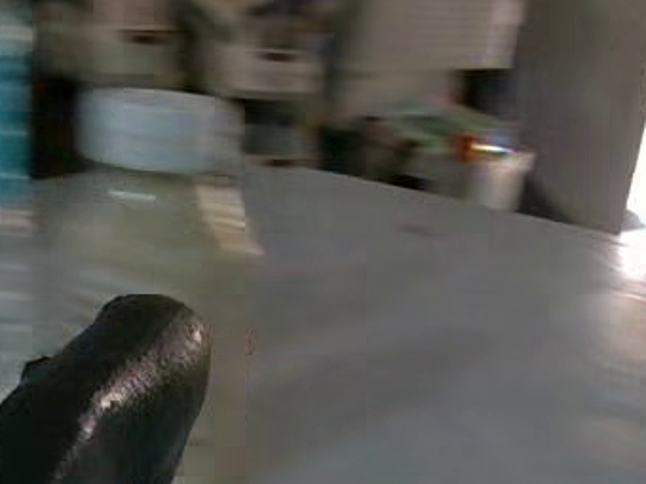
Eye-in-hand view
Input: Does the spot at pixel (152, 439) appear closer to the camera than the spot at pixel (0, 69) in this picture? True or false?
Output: true
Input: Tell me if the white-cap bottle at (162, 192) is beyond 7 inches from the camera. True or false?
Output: true
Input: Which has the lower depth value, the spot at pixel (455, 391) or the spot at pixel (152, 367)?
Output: spot at pixel (152, 367)
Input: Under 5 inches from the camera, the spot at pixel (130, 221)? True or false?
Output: false
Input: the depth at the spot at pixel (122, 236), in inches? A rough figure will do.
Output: 9
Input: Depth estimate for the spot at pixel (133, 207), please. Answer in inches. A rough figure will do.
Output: 9
